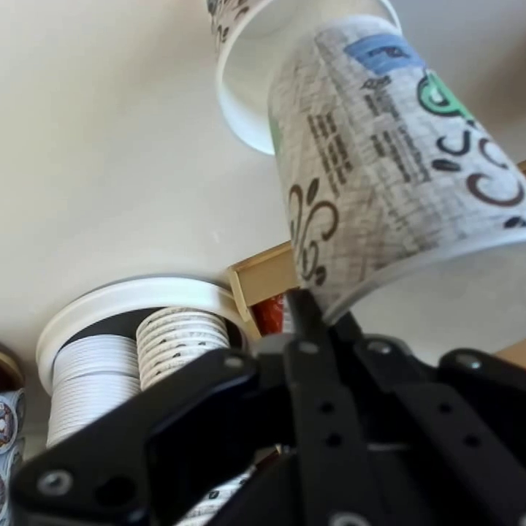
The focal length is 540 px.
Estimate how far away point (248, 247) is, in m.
0.497
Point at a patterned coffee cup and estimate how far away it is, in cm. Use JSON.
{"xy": [384, 161], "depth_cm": 15.3}
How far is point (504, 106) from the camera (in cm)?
43.1
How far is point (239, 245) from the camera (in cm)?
49.1
